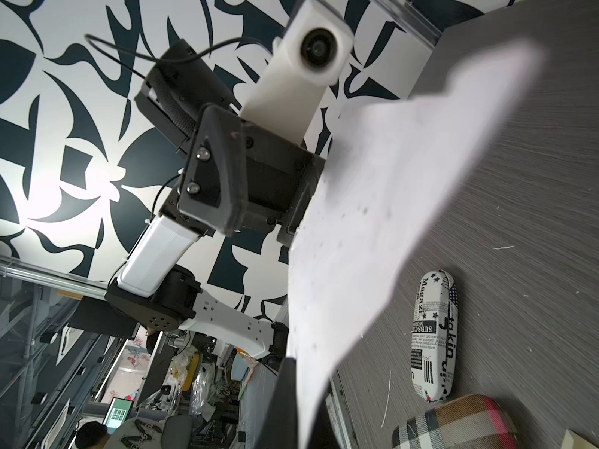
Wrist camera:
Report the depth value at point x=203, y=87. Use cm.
21.9

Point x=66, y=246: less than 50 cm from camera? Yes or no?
No

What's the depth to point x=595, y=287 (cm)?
23.4

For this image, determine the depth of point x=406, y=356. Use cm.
39.5

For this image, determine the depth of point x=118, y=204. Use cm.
70.8

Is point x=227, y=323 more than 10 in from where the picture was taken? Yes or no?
Yes

